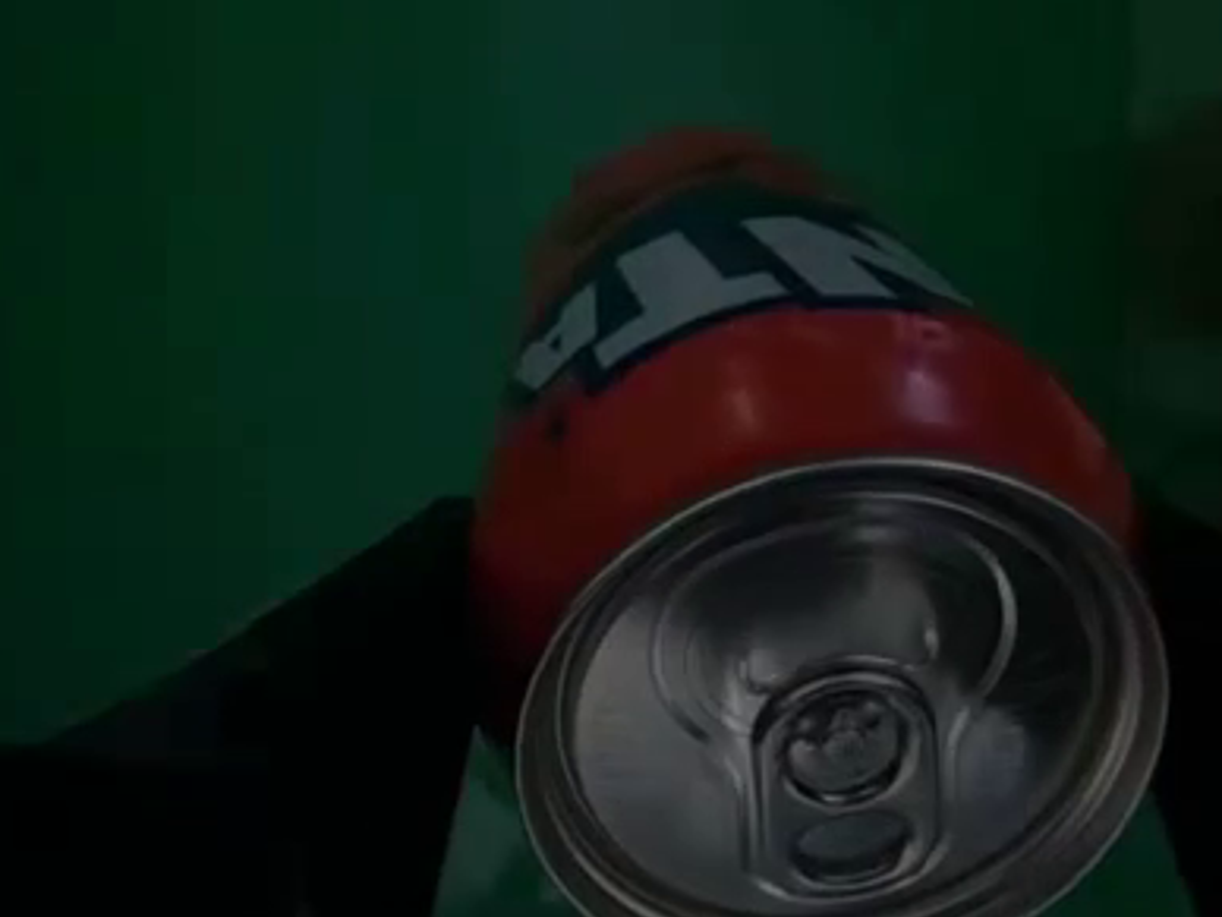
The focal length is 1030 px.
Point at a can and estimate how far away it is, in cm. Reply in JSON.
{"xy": [829, 710], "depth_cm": 8.7}
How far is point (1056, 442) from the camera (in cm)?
8.4
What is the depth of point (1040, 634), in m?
0.087
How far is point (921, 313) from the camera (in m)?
0.086
